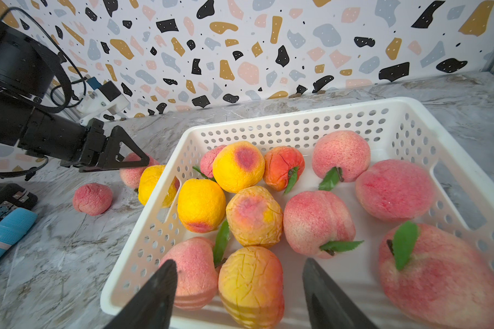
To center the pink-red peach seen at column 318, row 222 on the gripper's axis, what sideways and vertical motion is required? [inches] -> 2.9 in right; 1.6 in down
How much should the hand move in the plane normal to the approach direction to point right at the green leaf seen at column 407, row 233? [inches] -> 5.1 in right; 0.8 in down
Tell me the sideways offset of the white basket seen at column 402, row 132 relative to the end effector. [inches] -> 8.6 in right
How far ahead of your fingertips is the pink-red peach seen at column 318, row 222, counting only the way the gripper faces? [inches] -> 2.9 in
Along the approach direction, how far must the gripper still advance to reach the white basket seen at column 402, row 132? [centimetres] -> 18.0 cm
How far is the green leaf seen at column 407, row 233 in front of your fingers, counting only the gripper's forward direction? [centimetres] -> 4.4 cm
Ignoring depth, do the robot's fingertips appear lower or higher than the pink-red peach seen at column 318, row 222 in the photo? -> lower
